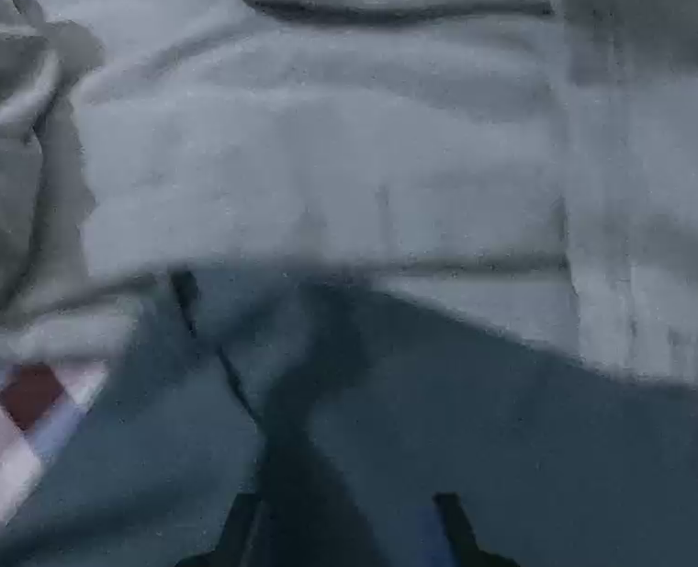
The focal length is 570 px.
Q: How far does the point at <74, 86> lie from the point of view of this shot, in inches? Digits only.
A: 10.3
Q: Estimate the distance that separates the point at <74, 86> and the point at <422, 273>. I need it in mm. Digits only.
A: 205
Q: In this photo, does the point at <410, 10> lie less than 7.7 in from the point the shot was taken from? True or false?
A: False
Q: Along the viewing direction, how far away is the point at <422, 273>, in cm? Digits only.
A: 21.6
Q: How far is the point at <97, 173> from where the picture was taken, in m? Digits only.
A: 0.225
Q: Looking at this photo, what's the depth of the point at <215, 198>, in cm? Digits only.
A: 21.6
